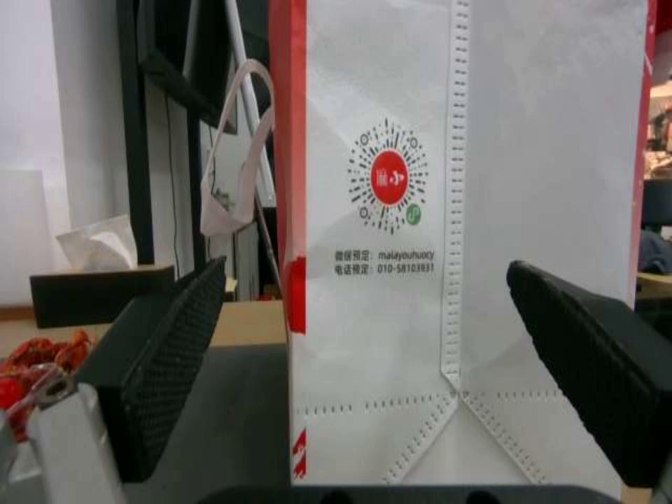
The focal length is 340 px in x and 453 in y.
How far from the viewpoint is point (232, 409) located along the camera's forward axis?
15.70 inches

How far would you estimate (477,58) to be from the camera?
0.17 m

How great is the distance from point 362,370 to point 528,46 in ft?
0.47

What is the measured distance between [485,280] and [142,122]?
92.4cm

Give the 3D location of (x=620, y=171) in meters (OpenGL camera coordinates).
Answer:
(0.132, 0.029, -0.163)

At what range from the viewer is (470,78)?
16.8 cm

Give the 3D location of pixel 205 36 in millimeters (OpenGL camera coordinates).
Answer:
(-400, 480, -1004)

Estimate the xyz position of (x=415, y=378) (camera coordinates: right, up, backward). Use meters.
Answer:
(0.039, -0.049, -0.180)

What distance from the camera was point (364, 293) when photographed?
17.4 cm

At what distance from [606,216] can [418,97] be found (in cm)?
10.0

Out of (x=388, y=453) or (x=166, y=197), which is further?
(x=166, y=197)

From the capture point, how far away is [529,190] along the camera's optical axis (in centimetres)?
16.9

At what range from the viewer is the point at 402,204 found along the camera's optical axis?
17.2 centimetres

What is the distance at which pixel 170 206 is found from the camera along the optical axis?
1062mm

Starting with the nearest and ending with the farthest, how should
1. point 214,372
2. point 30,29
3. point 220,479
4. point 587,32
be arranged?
1. point 587,32
2. point 220,479
3. point 214,372
4. point 30,29

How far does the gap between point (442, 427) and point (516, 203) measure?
9.5cm

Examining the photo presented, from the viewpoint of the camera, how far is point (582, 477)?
18.6cm

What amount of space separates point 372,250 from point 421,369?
0.176ft

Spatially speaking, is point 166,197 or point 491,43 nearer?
point 491,43

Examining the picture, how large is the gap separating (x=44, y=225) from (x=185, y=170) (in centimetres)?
51.5

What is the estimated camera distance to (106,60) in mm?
840

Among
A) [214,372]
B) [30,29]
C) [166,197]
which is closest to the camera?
[214,372]

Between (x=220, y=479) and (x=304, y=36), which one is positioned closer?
(x=304, y=36)
